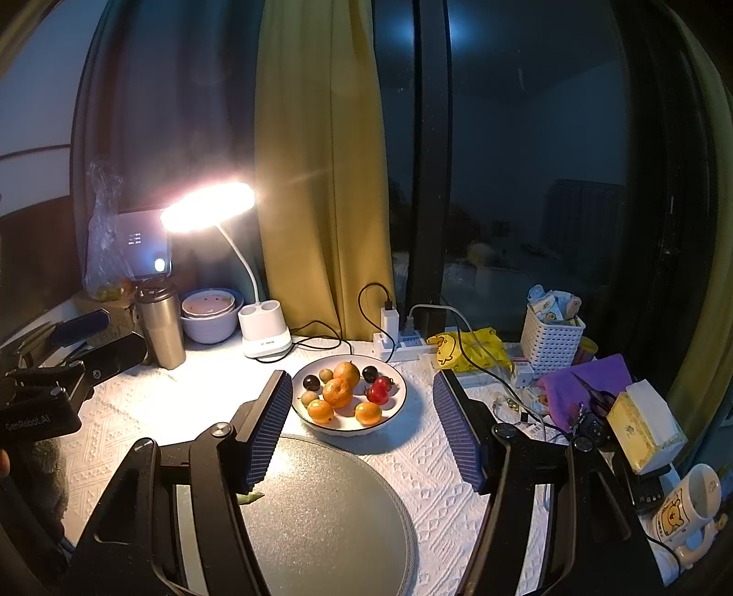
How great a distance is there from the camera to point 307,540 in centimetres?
20.7

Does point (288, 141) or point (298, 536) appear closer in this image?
point (298, 536)

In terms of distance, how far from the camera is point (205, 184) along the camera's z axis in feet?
1.636

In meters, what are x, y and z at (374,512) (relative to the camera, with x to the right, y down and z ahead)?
(0.012, 0.230, 0.243)

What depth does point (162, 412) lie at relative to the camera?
0.343m

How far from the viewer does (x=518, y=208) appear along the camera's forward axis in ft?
1.738

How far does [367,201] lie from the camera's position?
445 millimetres

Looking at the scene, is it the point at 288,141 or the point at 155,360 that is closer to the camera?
the point at 288,141

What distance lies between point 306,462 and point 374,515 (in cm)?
11.1

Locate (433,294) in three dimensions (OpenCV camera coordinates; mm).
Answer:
(150, -13, 591)

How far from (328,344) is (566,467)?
1.775ft

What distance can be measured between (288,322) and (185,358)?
0.239 m

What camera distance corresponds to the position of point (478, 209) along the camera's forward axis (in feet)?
1.744

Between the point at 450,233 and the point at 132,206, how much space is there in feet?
2.445

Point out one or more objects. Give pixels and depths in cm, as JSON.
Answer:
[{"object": "large grey round plate", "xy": [330, 518], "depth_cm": 23.4}, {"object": "power strip", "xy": [403, 342], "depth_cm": 53.8}, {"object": "white plate", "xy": [400, 402], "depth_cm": 38.3}]

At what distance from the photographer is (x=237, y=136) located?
44.7 cm

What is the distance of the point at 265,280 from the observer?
58.3 cm

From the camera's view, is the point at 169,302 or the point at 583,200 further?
the point at 583,200
